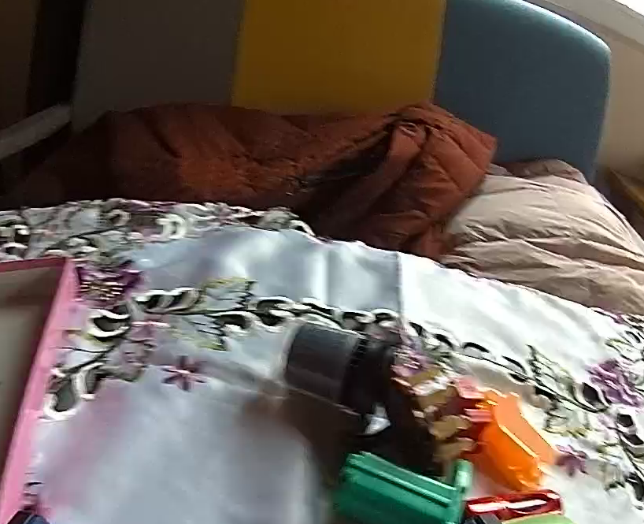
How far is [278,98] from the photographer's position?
35.52 inches

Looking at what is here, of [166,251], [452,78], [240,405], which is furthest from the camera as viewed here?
[452,78]

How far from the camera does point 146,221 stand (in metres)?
0.424

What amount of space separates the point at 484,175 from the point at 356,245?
0.360 meters

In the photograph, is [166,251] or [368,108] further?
[368,108]

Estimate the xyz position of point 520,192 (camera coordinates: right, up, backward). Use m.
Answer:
(0.304, 0.118, -0.703)

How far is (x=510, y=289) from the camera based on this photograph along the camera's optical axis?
45.0 centimetres

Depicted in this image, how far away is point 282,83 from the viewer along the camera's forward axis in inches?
35.20

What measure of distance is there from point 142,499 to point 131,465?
0.072 feet

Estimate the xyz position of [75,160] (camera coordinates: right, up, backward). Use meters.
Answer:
(-0.424, 0.200, -0.772)

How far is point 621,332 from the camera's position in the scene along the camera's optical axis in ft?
1.418

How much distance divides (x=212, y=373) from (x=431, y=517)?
0.510ft

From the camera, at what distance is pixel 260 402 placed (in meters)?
0.269

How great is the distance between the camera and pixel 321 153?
0.697 metres

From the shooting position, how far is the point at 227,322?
1.069 feet

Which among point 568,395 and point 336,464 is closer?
point 336,464

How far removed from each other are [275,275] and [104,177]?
445 millimetres

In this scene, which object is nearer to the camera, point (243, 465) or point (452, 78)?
point (243, 465)

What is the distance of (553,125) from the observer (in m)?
0.875

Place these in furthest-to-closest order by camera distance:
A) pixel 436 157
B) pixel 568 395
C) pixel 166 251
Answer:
pixel 436 157, pixel 166 251, pixel 568 395

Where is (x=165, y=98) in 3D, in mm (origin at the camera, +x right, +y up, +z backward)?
(-303, 349, -923)

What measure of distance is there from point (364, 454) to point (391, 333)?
14.1cm

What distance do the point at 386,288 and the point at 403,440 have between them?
0.187m
